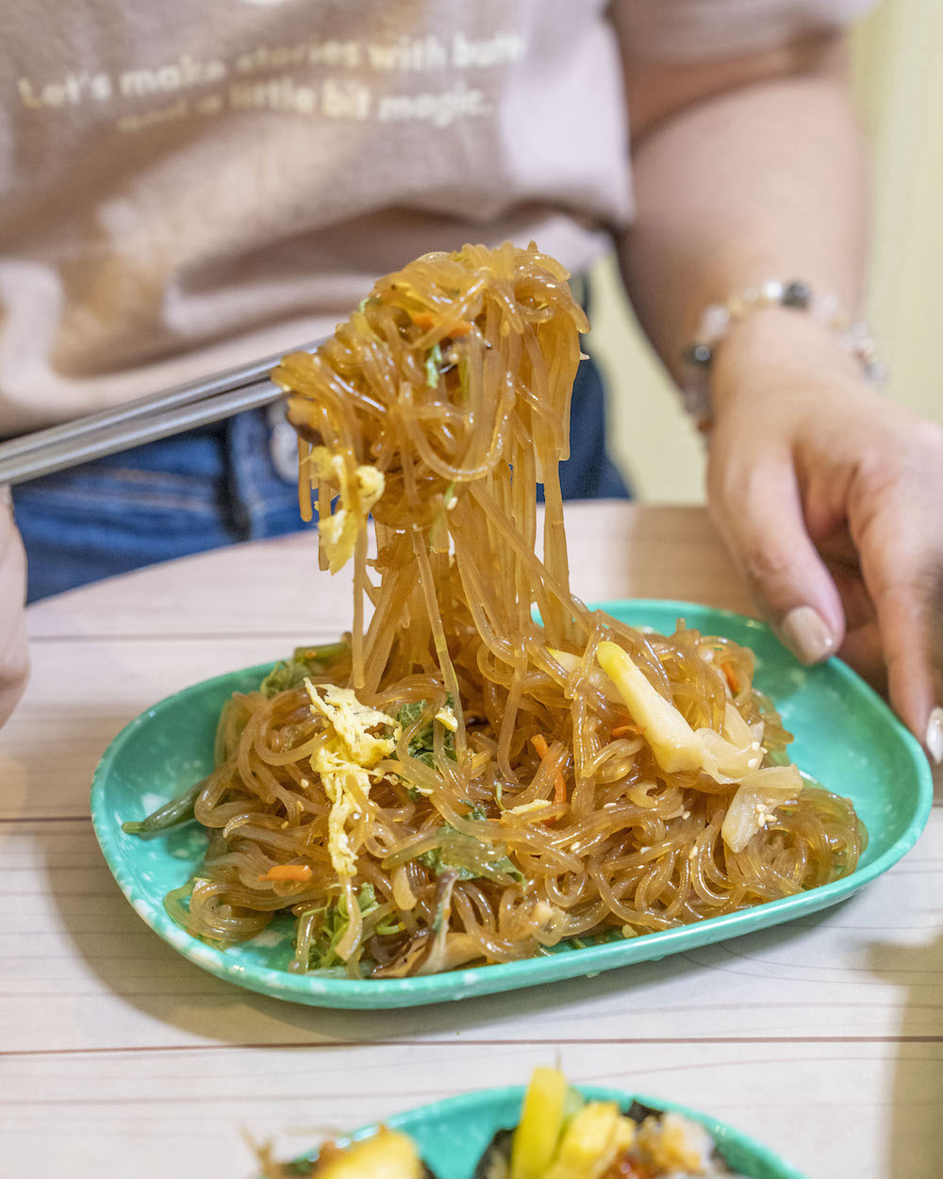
Depth-wise, which is further back, the beaded bracelet at x=754, y=302 or the shredded carrot at x=559, y=774?
beaded bracelet

how far away is the scrambled egg at x=349, y=764 from the camera in this shot
Report lengths in metres. Number only.
0.386

What is the depth value of the japchae noodle at x=474, y=687 in metres? Number only.
0.415

In this photo, does the green leafy vegetable at x=475, y=854 lie less than 0.2 m from the point the shot was taken from? Write 1 for yes and 0 for no.
0

What distance is the spot at pixel x=330, y=365 from the camera at in metres? Number only.
0.366

For this image, is the camera closer to the spot at pixel x=401, y=668 or not, when compared with the spot at pixel x=130, y=148? Write 1 for yes and 0 for no.
1

